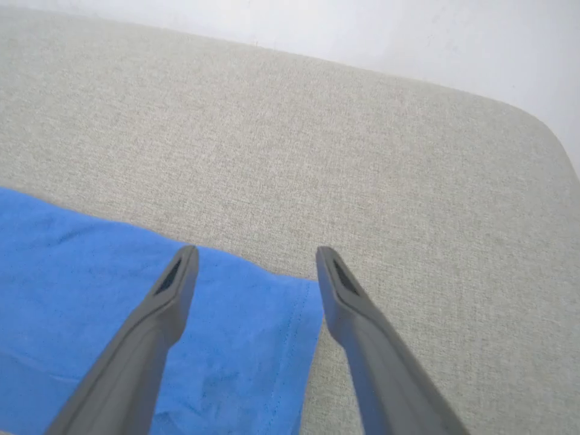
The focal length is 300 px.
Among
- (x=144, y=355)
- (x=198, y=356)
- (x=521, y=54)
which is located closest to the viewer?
(x=144, y=355)

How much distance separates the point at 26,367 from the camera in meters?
0.163

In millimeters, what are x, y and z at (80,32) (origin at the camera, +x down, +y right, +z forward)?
(-244, -276, 356)

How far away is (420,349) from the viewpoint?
0.686 feet

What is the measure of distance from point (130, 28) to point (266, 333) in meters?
0.422

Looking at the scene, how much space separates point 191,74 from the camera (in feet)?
1.083

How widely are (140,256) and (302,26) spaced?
0.470 m

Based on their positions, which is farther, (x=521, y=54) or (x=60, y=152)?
(x=521, y=54)

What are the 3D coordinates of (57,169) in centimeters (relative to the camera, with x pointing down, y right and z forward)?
(-4.1, -19.7, 23.0)

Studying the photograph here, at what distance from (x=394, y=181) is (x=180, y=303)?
0.241 meters

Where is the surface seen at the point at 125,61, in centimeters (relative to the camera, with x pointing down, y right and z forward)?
(-18.4, -19.3, 32.9)

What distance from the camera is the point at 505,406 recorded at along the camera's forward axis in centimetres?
20.3

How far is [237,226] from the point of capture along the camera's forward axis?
9.07 inches

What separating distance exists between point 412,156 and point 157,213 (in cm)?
24.4

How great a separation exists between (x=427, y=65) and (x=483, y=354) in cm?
46.5

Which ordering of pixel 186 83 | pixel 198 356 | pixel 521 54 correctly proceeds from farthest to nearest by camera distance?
pixel 521 54, pixel 186 83, pixel 198 356

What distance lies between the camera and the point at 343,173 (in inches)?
10.84

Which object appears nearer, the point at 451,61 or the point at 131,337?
the point at 131,337

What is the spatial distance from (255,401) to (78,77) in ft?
1.184

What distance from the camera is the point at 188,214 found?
0.749 feet

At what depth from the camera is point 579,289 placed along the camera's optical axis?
0.261 meters

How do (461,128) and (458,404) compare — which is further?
(461,128)

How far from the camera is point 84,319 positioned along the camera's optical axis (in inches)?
7.25
